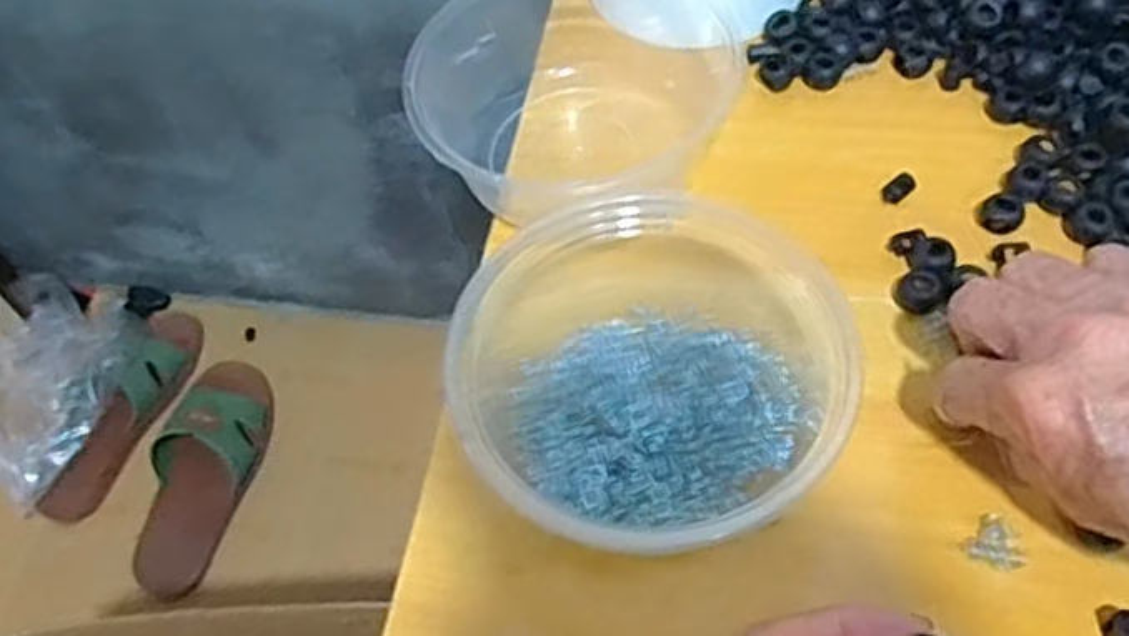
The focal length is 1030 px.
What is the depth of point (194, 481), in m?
0.92
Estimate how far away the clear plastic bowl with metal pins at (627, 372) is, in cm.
37.1
